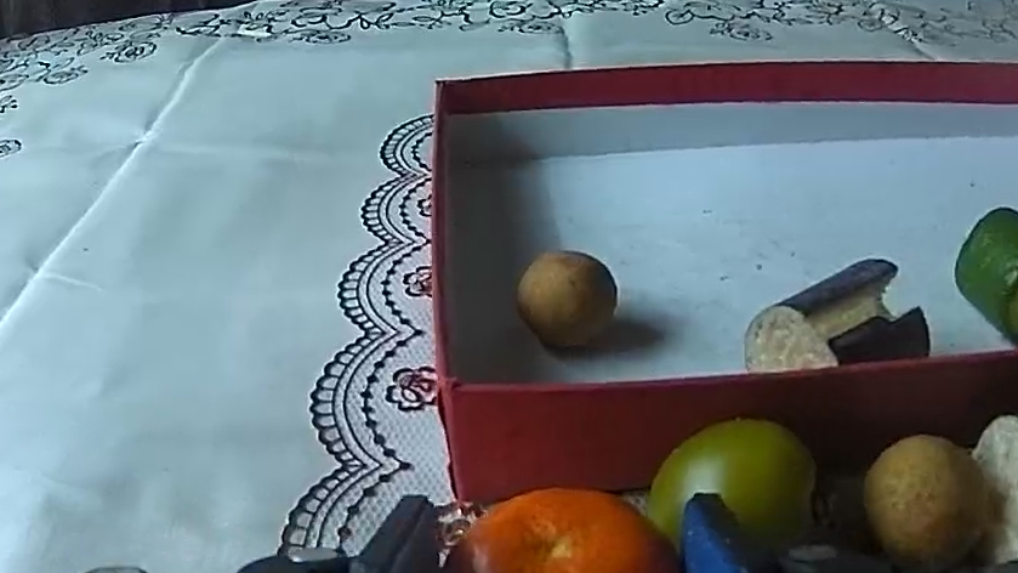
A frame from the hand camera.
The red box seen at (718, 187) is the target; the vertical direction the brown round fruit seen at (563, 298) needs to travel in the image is up.
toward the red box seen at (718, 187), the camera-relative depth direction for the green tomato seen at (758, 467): farther
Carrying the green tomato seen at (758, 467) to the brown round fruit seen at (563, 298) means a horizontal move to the left in the frame.
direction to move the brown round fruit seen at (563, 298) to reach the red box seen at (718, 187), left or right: right
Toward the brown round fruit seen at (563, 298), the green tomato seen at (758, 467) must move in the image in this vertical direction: up.
